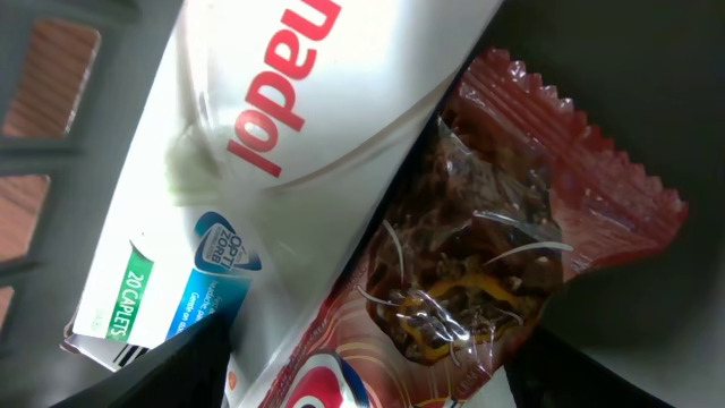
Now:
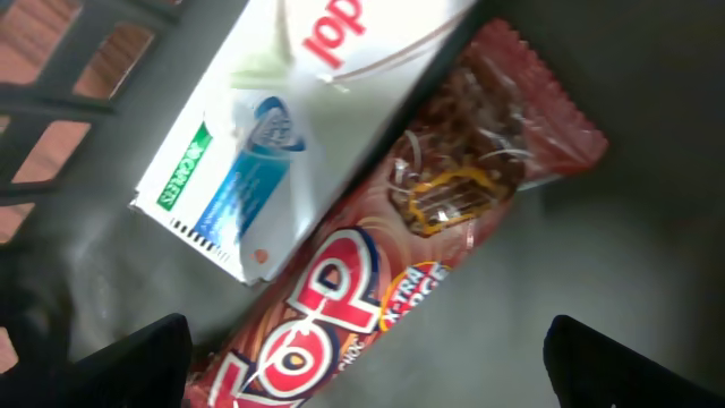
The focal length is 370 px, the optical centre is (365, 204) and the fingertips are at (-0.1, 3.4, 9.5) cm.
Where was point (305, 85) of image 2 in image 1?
[243, 197]
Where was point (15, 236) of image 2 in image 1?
out of view
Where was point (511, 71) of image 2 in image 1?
[525, 122]
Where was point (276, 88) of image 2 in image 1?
[211, 203]
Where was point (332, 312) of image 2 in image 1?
out of view
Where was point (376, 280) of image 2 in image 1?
out of view
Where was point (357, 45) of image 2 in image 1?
[296, 142]
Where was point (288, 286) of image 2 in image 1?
out of view
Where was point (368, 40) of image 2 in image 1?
[308, 134]
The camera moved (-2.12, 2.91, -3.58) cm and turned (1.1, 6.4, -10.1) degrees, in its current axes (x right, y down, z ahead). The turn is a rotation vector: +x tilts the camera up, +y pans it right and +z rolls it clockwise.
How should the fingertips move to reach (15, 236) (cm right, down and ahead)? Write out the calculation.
Match in image 1: out of view, so can't triangulate
Depth by eye ≈ 12.9 cm
Right of the camera ≈ -12.4 cm
Down from the camera ≈ 1.1 cm
Offset = (right, down, depth) - fingertips = (-12.4, 1.1, 12.9) - (-0.1, 3.4, 9.5) = (-12.3, -2.3, 3.4) cm
Between the fingers? no
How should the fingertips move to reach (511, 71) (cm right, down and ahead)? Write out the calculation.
Match in image 1: (525, 122)
Lens distortion: small
Without the rotation = (525, 122) rotated by (-1.1, -6.4, 10.1) degrees = (488, 157)
Parallax in y = 157 - 71 = 86 px
Pixels from centre = 157 - 204 = -47 px
Depth = (focal length * move down - pixels from centre * move ahead) / parallax = (370 * 2.91 - (-47) * (-3.58)) / 86 = (1076.7 - 168.26) / 86 = 908.44 / 86 = 10.6 cm
Right of the camera = (x - centre x) * depth / focal length = (511 - 365) * 10.6 / 370 = 4.2 cm
Down from the camera = (y - centre y) * depth / focal length = (71 - 204) * 10.6 / 370 = -3.8 cm
Offset = (right, down, depth) - fingertips = (4.2, -3.8, 10.6) - (-0.1, 3.4, 9.5) = (4.3, -7.2, 1.1) cm
Between the fingers? no
